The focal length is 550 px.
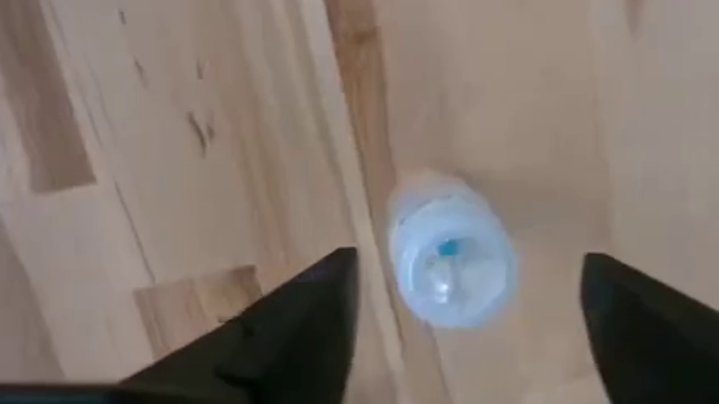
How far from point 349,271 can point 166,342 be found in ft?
0.43

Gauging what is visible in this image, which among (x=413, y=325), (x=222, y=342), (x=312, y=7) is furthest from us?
(x=413, y=325)

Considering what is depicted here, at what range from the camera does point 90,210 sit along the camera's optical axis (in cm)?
19.7

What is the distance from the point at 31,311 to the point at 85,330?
18mm

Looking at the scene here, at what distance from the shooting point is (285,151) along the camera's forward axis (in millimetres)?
194

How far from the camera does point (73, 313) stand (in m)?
0.20

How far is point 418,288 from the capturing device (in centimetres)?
14.0

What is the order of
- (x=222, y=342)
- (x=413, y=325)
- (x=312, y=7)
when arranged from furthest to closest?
1. (x=413, y=325)
2. (x=312, y=7)
3. (x=222, y=342)

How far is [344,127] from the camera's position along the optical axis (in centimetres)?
19.3

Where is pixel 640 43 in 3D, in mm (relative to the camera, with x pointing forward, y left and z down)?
(188, -103, -59)

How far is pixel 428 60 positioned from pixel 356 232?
0.07m

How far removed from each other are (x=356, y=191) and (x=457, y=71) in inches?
2.19

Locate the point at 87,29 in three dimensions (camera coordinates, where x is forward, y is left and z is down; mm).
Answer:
(186, 87, -56)

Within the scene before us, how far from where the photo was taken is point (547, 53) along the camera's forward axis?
7.44 inches

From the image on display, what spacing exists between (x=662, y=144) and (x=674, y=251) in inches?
1.70

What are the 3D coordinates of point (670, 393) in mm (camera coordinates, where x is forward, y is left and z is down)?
(72, -43, 27)

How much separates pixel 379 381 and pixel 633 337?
14.2cm

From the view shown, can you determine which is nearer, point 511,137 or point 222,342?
point 222,342

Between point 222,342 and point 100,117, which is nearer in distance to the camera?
point 222,342

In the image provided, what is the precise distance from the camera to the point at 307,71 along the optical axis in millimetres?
189

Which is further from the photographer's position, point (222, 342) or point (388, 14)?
point (388, 14)

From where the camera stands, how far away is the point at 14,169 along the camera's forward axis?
0.19 m

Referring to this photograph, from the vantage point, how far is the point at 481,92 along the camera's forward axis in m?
0.19
